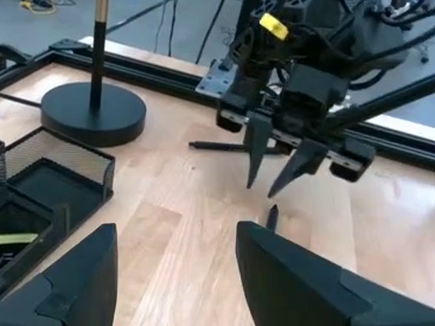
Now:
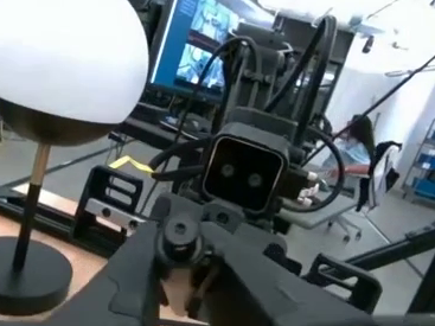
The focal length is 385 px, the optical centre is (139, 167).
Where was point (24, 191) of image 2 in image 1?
[87, 41]
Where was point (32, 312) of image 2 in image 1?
[114, 143]
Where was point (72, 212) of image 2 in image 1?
[137, 57]
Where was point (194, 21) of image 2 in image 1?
out of view
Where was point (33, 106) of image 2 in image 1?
out of view
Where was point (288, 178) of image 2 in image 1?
moved
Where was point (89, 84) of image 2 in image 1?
out of view
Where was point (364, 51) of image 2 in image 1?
out of view
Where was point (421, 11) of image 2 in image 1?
out of view
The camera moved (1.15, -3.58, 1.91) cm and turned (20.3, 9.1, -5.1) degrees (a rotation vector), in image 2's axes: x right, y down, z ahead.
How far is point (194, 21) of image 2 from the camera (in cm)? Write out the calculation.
Match in image 1: out of view, so can't triangulate
Depth by eye ≈ 129.3 cm
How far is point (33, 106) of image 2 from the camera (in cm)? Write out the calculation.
Match in image 1: out of view, so can't triangulate
Depth by eye ≈ 38.6 cm
